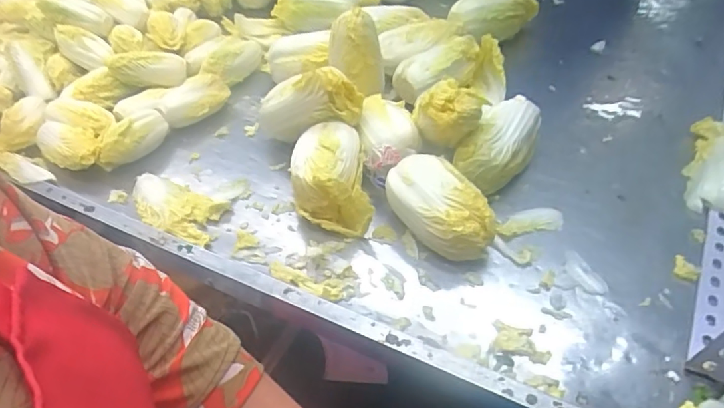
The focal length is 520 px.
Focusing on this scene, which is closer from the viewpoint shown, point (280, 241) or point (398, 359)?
point (398, 359)

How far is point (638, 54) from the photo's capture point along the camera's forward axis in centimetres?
84.9

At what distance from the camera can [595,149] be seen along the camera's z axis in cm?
68.9

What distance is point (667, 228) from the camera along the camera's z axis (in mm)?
593

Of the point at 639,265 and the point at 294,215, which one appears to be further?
the point at 294,215

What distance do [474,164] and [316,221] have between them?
190 millimetres

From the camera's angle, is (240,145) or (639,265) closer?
(639,265)

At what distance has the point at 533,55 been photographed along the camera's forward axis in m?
0.869

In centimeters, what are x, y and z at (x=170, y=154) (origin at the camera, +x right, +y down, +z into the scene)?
(-26.7, -6.9, 71.3)

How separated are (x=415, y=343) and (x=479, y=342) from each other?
6.6cm

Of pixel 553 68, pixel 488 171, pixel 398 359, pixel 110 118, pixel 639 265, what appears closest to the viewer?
pixel 398 359

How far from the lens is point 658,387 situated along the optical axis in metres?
0.463

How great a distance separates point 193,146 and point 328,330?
0.363 meters

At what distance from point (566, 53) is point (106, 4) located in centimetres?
72.8

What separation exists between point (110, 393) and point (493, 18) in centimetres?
79.6

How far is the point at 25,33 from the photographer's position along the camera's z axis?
2.775 feet

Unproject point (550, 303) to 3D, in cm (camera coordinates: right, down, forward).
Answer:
(18.6, 9.9, 52.9)

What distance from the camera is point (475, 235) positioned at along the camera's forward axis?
0.537 meters

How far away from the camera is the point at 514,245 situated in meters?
0.581

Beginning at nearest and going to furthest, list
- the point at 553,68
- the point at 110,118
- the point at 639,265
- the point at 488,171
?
the point at 639,265 → the point at 488,171 → the point at 110,118 → the point at 553,68

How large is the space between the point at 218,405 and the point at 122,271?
10.0cm

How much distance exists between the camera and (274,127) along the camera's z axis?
70.1 cm

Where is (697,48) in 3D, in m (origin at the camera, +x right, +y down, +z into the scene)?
(0.502, -0.231, 0.851)
